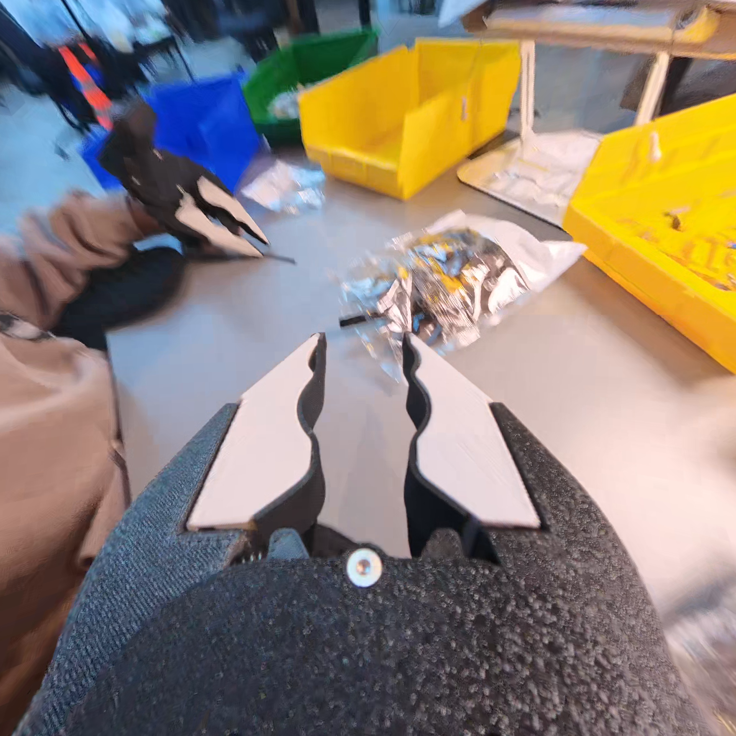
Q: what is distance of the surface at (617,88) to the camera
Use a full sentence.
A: From where the picture was taken, the surface at (617,88) is about 2106mm away.
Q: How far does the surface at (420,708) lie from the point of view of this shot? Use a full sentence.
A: The picture puts the surface at (420,708) at a depth of 38mm.
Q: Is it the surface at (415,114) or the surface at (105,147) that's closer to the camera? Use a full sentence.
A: Between the surface at (415,114) and the surface at (105,147), the one closer to the camera is the surface at (105,147).
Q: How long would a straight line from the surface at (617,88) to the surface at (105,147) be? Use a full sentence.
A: The distance separating the surface at (617,88) and the surface at (105,147) is roughly 3145mm.
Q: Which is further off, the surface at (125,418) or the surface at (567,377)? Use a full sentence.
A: In terms of distance to the camera, between the surface at (125,418) and the surface at (567,377) the larger belongs to the surface at (125,418).
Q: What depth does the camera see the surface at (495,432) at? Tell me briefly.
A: The surface at (495,432) appears at a camera distance of 83mm.
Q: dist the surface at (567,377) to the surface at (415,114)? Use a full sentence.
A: The real-world distance between the surface at (567,377) and the surface at (415,114) is approximately 347mm.
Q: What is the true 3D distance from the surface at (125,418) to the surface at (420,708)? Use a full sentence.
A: The distance separating the surface at (125,418) and the surface at (420,708) is roughly 366mm.
